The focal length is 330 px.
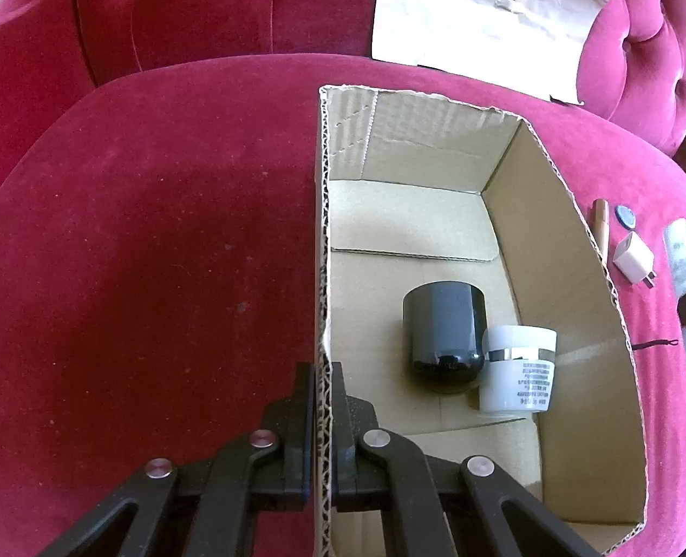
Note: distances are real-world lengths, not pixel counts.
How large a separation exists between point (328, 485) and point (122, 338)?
0.448 feet

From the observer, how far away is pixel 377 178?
7.98 inches

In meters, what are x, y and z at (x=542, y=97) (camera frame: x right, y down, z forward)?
(0.272, -0.240, 0.339)

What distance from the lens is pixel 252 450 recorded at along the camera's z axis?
0.236ft

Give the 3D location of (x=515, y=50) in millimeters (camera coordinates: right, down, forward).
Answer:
(233, -297, 317)

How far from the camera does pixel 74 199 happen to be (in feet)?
0.625

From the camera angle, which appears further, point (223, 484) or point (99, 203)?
point (99, 203)

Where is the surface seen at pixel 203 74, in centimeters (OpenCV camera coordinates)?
(-14.8, -22.8, 29.5)

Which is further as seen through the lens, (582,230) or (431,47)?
(431,47)

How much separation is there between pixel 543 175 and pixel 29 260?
33.1 cm

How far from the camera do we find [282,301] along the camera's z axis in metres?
0.163

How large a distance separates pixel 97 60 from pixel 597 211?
0.621m

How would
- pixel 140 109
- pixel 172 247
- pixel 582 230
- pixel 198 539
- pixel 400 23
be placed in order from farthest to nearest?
pixel 400 23
pixel 140 109
pixel 172 247
pixel 582 230
pixel 198 539

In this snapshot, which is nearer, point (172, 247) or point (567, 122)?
point (172, 247)

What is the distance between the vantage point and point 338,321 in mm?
159

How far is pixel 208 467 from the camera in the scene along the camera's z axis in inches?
2.62

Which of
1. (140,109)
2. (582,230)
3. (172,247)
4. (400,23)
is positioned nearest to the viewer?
(582,230)

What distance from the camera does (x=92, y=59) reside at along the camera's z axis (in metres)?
0.297

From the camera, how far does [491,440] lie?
0.437ft

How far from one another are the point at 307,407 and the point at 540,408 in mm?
101

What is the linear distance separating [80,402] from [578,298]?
0.803 ft

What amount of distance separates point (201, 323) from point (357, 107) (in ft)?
0.448

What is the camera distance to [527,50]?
1.035 feet
